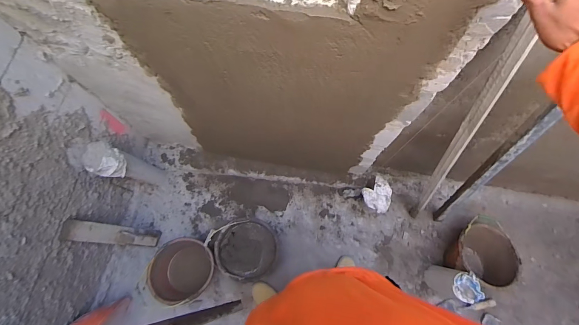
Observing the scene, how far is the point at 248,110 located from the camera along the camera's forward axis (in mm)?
1082

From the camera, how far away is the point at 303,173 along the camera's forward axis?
1.553 m

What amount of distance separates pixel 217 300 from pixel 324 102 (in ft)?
3.476

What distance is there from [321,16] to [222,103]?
55.3 centimetres

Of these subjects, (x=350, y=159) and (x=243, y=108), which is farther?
(x=350, y=159)

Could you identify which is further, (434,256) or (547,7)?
(434,256)

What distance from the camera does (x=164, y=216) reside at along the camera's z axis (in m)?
1.487

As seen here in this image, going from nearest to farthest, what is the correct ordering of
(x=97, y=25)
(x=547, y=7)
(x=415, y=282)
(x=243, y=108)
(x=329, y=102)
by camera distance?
1. (x=547, y=7)
2. (x=97, y=25)
3. (x=329, y=102)
4. (x=243, y=108)
5. (x=415, y=282)

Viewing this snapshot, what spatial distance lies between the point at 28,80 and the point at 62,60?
4.13 inches

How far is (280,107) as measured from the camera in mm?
1021

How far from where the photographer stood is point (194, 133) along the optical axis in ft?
4.291

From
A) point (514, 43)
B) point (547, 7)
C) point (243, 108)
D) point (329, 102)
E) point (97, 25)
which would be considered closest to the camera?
point (547, 7)

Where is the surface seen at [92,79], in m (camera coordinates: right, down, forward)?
(-0.656, -0.276, 0.995)

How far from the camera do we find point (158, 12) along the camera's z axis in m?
0.624

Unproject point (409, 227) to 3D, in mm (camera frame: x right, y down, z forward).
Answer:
(614, 334, 1532)

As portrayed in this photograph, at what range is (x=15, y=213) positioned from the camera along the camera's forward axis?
2.768 feet

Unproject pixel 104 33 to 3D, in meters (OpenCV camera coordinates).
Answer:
(-0.463, -0.325, 0.751)

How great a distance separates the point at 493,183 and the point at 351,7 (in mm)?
1488

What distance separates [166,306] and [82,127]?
786 mm

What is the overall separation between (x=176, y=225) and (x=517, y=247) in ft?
5.696

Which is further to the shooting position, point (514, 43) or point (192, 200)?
point (192, 200)

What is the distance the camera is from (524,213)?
60.85 inches

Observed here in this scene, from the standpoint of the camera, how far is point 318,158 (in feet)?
4.695
